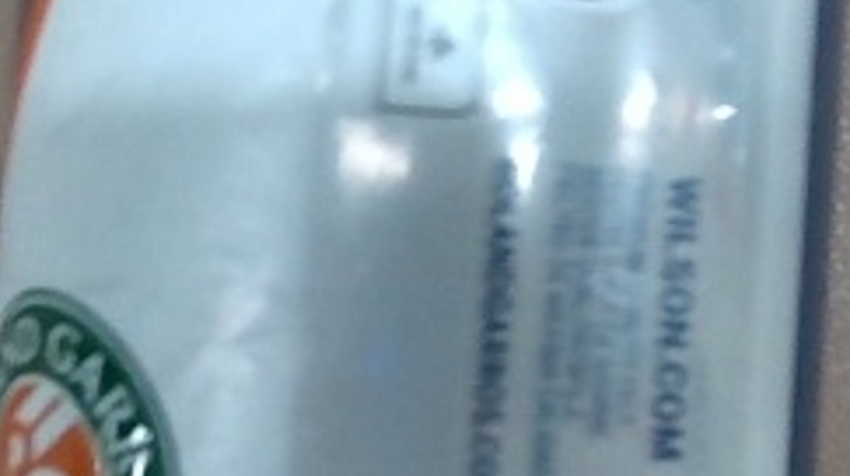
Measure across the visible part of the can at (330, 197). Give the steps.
Actual size ~ 6.3 cm
Edges: (6, 175), (822, 232)
Apparent size = sqrt((822 - 6)**2 + (232 - 175)**2) = 818 px
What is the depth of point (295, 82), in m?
0.095
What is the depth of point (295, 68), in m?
0.095
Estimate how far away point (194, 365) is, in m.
0.096
